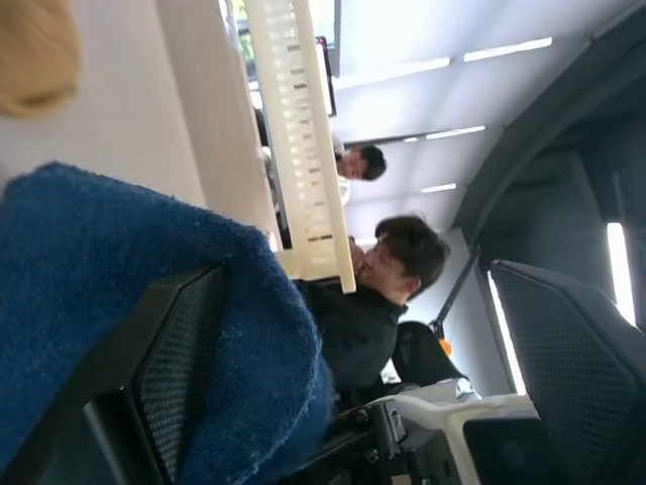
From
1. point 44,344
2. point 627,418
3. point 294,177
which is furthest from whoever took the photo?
point 294,177

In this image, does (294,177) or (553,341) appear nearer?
(553,341)

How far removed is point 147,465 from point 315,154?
25.5cm

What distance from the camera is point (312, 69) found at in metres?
0.274

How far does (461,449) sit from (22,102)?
0.186 meters

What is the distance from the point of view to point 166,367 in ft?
0.217

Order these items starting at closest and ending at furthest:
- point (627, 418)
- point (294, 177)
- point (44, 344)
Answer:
point (627, 418) < point (44, 344) < point (294, 177)

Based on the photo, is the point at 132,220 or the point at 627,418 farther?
the point at 132,220

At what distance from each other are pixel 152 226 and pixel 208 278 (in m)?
0.019

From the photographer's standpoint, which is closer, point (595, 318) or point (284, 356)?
point (595, 318)

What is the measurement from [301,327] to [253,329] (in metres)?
0.012

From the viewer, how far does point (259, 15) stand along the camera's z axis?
27.5 centimetres

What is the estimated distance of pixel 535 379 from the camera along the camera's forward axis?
8.4 cm

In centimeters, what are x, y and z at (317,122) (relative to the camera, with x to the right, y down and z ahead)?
(-0.5, -8.8, 28.6)

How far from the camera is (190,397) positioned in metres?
0.078

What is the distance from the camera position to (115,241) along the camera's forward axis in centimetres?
9.2

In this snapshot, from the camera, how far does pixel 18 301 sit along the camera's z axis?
0.088 meters

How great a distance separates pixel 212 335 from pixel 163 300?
2.4cm

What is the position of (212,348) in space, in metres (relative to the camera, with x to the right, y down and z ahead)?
(-0.026, 0.024, 0.094)

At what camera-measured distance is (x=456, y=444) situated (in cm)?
15.4

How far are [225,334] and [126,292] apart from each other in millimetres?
25

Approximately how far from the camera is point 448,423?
167 mm

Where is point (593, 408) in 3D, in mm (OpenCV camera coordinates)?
(44, 27, 65)
